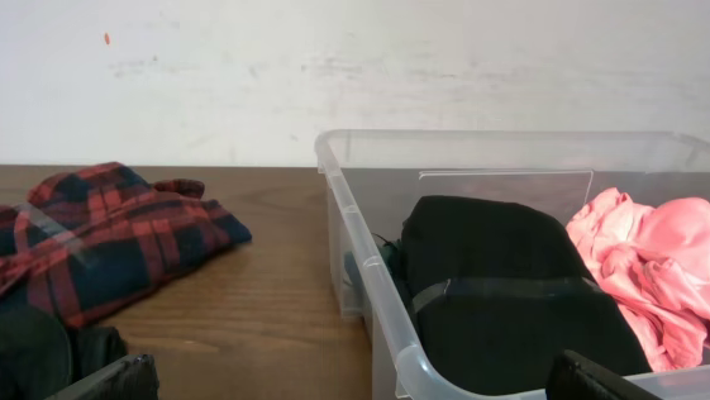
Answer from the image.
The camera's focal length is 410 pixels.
Laterally, the plaid shirt at (70, 253) lies away from the gripper tips by 22 centimetres to the left.
Laterally, the black garment at (10, 356) lies away from the gripper tips by 20 centimetres to the left.
Relative to the gripper, the pink garment at (654, 253) is on the right.
Along where the gripper points, the separation between its tips and the black garment at (10, 356) is 11 centimetres.
The gripper's remaining advance to be level with the pink garment at (654, 253) is 21 centimetres.
